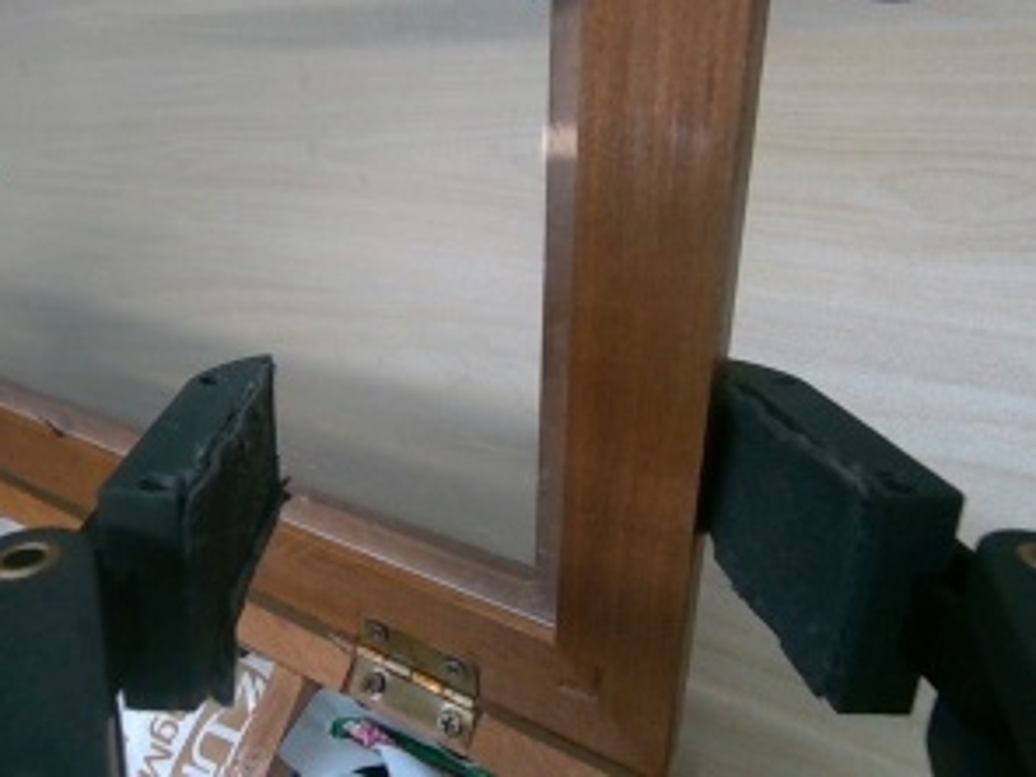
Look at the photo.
**Question:** The brass hinge at (411, 680), length end to end?
Options: 0.024 m | 0.037 m
**Answer:** 0.024 m

**Question:** Which is further into the scene, the lid or the brass hinge at (411, 680)?
Options: the lid | the brass hinge
**Answer:** the lid

**Question:** Can you estimate how far the lid at (176, 155) is from the brass hinge at (411, 680)?
Options: 0.178 m | 0.363 m | 0.254 m
**Answer:** 0.254 m

